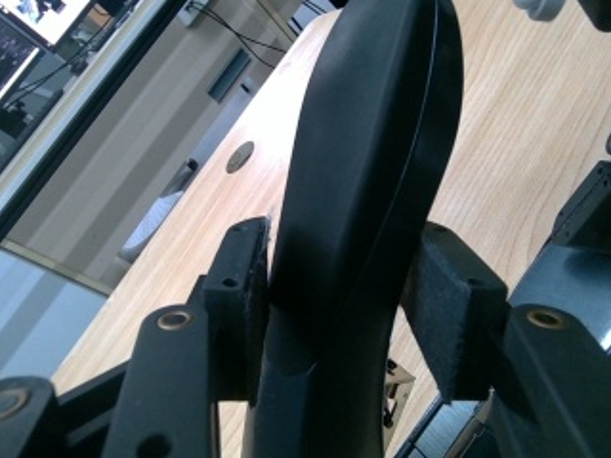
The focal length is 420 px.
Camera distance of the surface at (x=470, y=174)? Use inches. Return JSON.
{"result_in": 10.6}
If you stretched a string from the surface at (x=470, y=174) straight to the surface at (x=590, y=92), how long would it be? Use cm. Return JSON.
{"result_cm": 7.9}
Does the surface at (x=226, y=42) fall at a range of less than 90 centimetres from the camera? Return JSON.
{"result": false}
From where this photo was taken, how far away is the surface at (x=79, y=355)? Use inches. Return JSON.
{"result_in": 20.4}
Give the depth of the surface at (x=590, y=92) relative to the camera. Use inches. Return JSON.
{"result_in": 9.6}
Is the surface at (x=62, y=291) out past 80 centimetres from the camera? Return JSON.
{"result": true}
